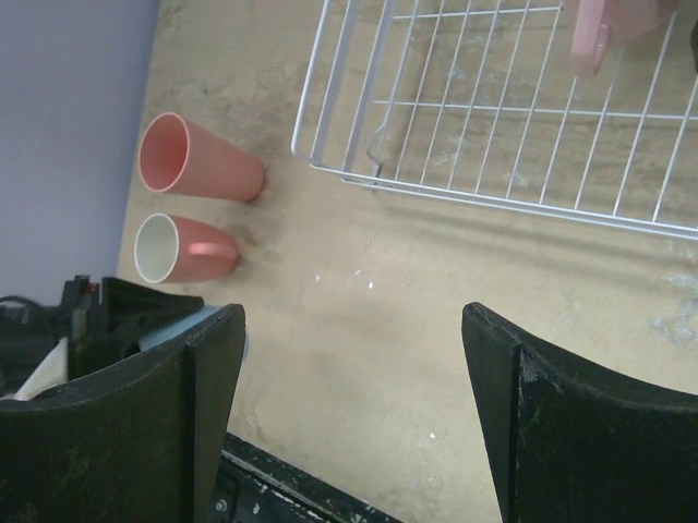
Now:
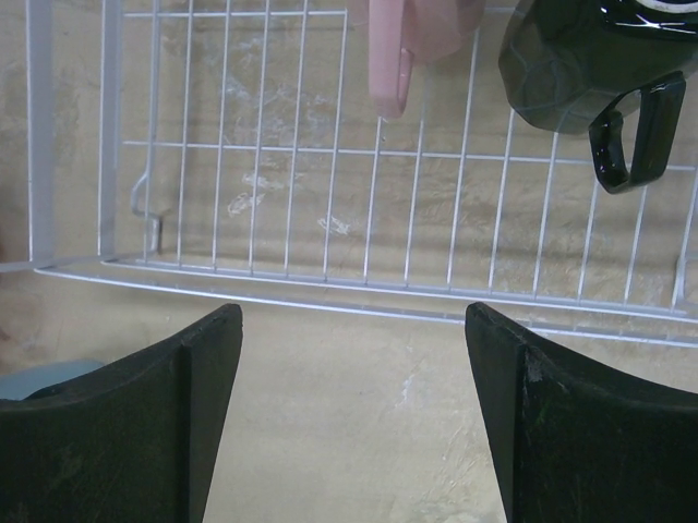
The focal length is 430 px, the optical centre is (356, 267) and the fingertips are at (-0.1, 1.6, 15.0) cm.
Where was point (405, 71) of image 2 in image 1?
[603, 42]
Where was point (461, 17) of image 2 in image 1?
[660, 3]
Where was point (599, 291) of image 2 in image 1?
out of view
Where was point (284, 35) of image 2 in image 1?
[502, 34]
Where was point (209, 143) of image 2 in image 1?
[435, 104]
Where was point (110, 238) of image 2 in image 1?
[350, 165]
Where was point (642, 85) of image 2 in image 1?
out of view
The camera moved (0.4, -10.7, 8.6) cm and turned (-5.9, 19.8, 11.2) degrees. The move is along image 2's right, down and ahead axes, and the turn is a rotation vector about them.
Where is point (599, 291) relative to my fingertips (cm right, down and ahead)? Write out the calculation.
Match in image 1: out of view, so can't triangulate
Estimated depth ~ 29.5 cm
Right of the camera ~ 16.9 cm
Down from the camera ~ 1.7 cm
Offset = (right, down, depth) - fingertips = (16.9, 1.7, 29.5) - (-0.1, 1.6, 15.0) = (17.0, 0.1, 14.5) cm
Is that point where the fingertips would close? no
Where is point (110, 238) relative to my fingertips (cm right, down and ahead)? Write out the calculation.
Match in image 1: (350, 165)
Lens distortion: small
With the camera's turn undone = (350, 165) rotated by (5.9, -19.8, -11.2) degrees = (165, 126)
Shift in y = 126 - 238 = -112 px
Pixels from centre = 126 - 267 = -141 px
Depth = (focal length * move down - pixels from centre * move ahead) / shift = (430 * (-10.7) - (-141) * 8.6) / (-112) = (-4601 - (-1212.6)) / (-112) = -3388.4 / (-112) = 30.3 cm
Right of the camera ~ -17.5 cm
Down from the camera ~ -2.1 cm
Offset = (right, down, depth) - fingertips = (-17.5, -2.1, 30.3) - (-0.1, 1.6, 15.0) = (-17.4, -3.7, 15.3) cm
Is that point where the fingertips would close? no
